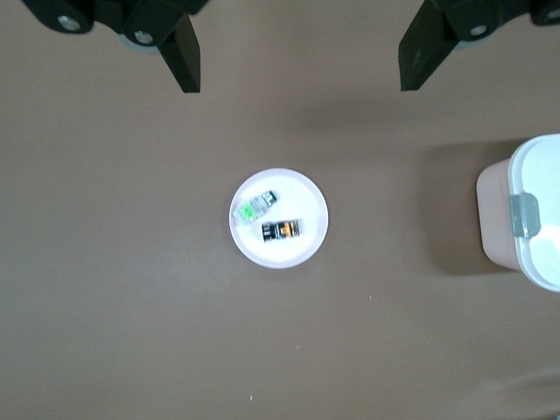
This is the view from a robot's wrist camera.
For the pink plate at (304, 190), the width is 18.5cm.
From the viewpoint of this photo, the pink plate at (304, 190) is 64.3cm away.
